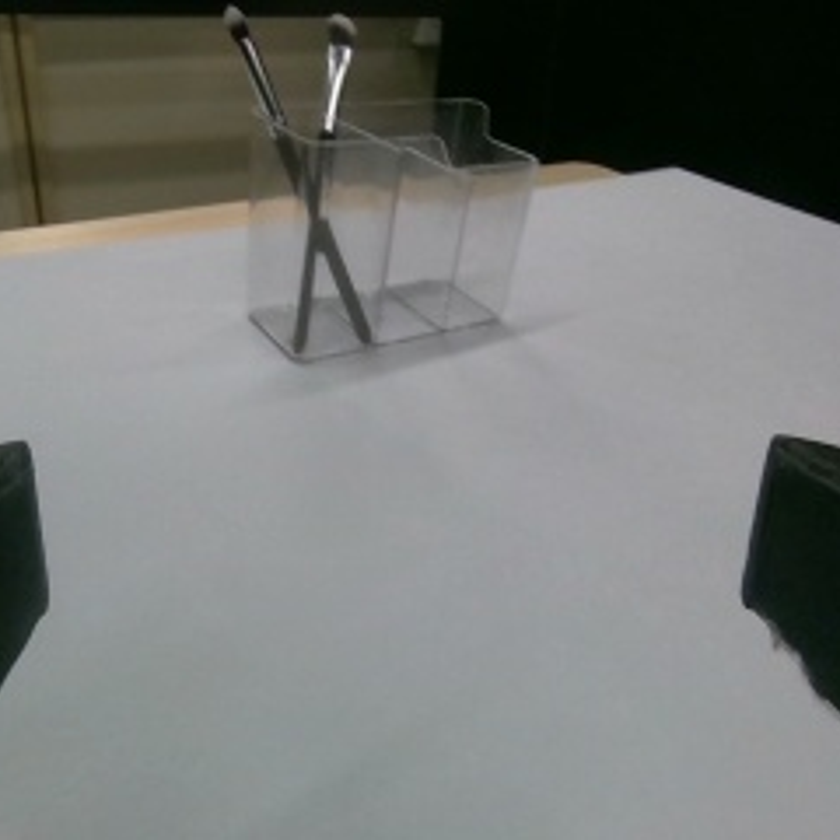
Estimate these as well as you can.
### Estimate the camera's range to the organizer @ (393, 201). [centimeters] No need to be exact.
33 cm

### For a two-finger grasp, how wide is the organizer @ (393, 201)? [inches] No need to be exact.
5 in

